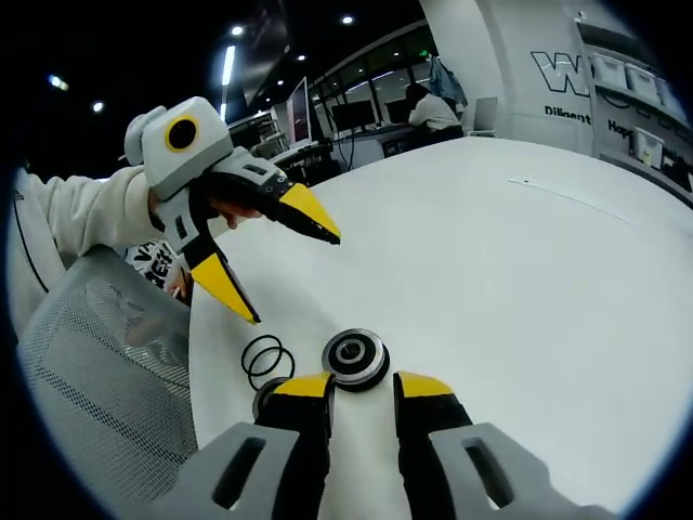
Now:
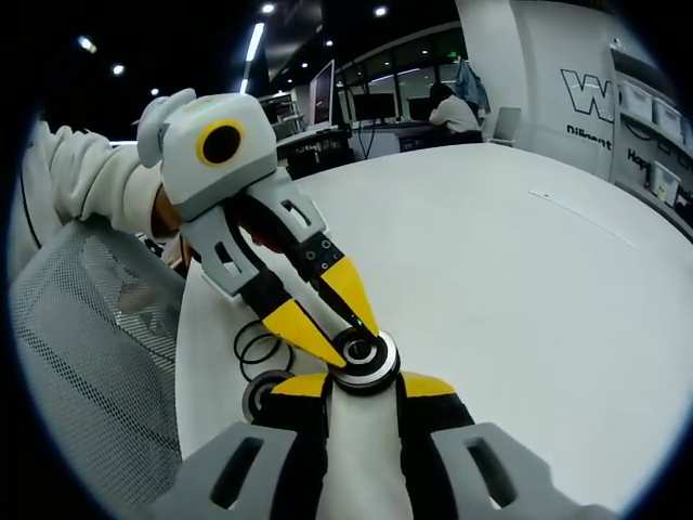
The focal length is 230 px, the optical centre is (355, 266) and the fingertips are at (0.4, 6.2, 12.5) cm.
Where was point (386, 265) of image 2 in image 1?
[375, 269]
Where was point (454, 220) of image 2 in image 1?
[436, 219]
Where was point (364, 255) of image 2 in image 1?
[355, 260]
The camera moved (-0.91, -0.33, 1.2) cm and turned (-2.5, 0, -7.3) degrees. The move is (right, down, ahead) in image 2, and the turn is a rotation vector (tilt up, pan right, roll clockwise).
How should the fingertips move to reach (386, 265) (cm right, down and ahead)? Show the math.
Match in image 1: (375, 269)
Lens distortion: small
Corrected for the turn = (375, 269) rotated by (2.5, 0, 7.3) degrees = (375, 262)
Shift in x = 375 - 386 = -11 px
Pixels from centre = 375 - 355 = 20 px
Depth = (focal length · move right - pixels from centre · move ahead) / shift = (230 · (-0.91) - 20 · 1.2) / (-11) = (-209.3 - 24) / (-11) = -233.3 / (-11) = 21.2 cm
Right of the camera = (x - centre x) · depth / focal length = (386 - 355) · 21.2 / 230 = 2.9 cm
Down from the camera = (y - centre y) · depth / focal length = (265 - 266) · 21.2 / 230 = -0.1 cm
Offset = (right, down, depth) - fingertips = (2.9, -0.1, 21.2) - (0.4, 6.2, 12.5) = (2.5, -6.3, 8.7) cm
If I closed now, would that point be between the fingertips? no
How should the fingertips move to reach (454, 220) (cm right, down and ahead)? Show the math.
Match in image 1: (436, 219)
Lens distortion: too large to triangulate
Estimated depth ≈ 26.9 cm
Right of the camera ≈ 12.6 cm
Down from the camera ≈ -5.8 cm
Offset = (right, down, depth) - fingertips = (12.6, -5.8, 26.9) - (0.4, 6.2, 12.5) = (12.2, -12.0, 14.4) cm
If I closed now, would that point be between the fingertips? no
